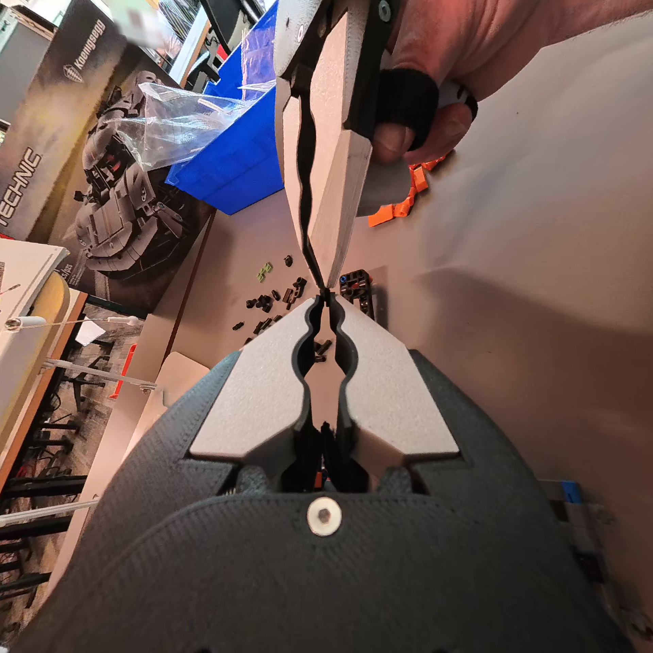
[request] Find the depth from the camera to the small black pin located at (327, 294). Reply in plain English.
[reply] Somewhere near 138 mm.
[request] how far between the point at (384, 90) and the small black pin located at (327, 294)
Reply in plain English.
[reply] It's about 89 mm.
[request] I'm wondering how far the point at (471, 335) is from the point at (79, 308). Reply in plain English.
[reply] It's about 1732 mm.
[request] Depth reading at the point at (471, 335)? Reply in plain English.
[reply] Depth: 175 mm.
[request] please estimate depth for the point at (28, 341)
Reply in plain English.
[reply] It's 256 mm away.
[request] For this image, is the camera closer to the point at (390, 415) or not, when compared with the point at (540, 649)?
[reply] No.
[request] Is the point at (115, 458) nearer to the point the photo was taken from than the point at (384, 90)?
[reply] No.
